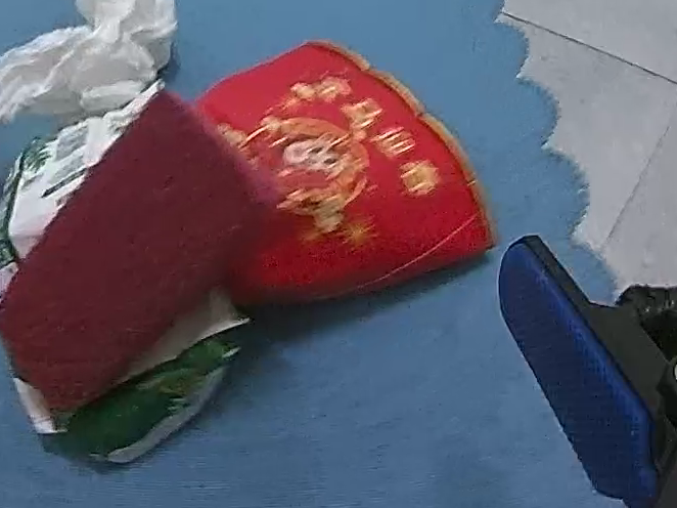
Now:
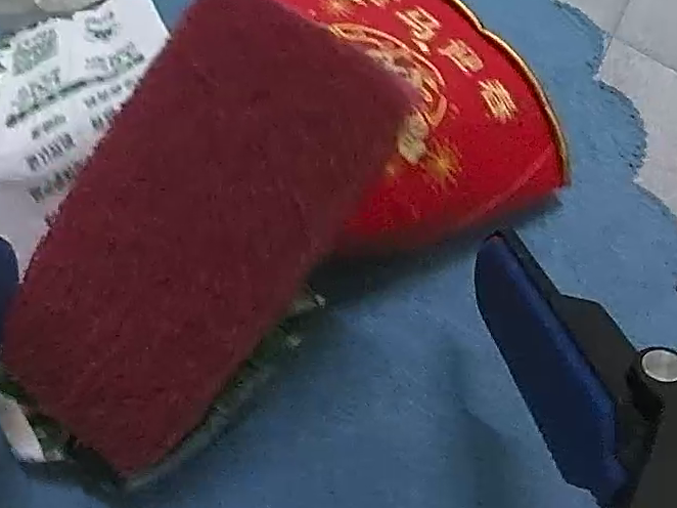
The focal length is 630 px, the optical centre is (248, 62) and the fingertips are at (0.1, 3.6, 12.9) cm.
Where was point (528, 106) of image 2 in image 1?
[451, 180]
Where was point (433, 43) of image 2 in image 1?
[369, 130]
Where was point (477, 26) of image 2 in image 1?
[415, 112]
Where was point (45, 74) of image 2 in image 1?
[74, 160]
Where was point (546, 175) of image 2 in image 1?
[467, 238]
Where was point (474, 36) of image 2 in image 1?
[410, 122]
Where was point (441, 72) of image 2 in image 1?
[369, 156]
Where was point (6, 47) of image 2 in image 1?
[54, 139]
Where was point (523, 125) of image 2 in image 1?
[442, 197]
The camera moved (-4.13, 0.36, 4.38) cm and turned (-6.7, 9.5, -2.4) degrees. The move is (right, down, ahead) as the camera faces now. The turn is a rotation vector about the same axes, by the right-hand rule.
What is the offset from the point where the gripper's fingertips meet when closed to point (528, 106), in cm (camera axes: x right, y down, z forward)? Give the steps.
In image 1: (451, 180)
Lens distortion: noticeable, but triangulation still works here
Corrected for the turn = (451, 180) rotated by (6.7, -9.5, 2.4) degrees = (335, 108)
Parallax in x = 335 − 528 = -193 px
Pixels from centre = 335 − 248 = 87 px
Depth = (focal length × move right − pixels from centre × move ahead) / parallax = (630 × (-4.13) − 87 × 4.38) / (-193) = (-2601.9 − 381.06) / (-193) = -2982.96 / (-193) = 15.5 cm
Right of the camera ≈ 7.4 cm
Down from the camera ≈ 1.2 cm
Offset = (right, down, depth) − fingertips = (7.4, 1.2, 15.5) − (0.1, 3.6, 12.9) = (7.3, -2.4, 2.6) cm
Would closing now pinch that exact spot? no
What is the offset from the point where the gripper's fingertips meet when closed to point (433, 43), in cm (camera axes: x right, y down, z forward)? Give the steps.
In image 1: (369, 130)
Lens distortion: small
Corrected for the turn = (369, 130) rotated by (6.7, -9.5, 2.4) degrees = (261, 58)
Parallax in x = 261 − 433 = -172 px
Pixels from centre = 261 − 248 = 13 px
Depth = (focal length × move right − pixels from centre × move ahead) / parallax = (630 × (-4.13) − 13 × 4.38) / (-172) = (-2601.9 − 56.94) / (-172) = -2658.84 / (-172) = 15.5 cm
Right of the camera ≈ 4.7 cm
Down from the camera ≈ -0.5 cm
Offset = (right, down, depth) − fingertips = (4.7, -0.5, 15.5) − (0.1, 3.6, 12.9) = (4.6, -4.1, 2.6) cm
Would closing now pinch that exact spot? no
